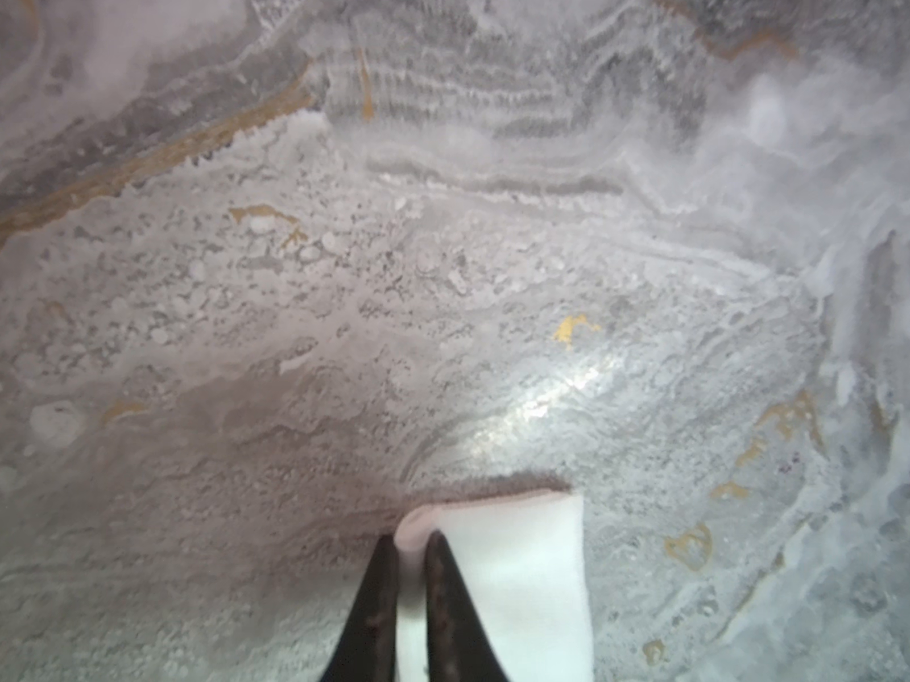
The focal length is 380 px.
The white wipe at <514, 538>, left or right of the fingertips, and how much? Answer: I need to move sideways to line up with the white wipe at <514, 538>, and the move is 2.6 centimeters to the right.
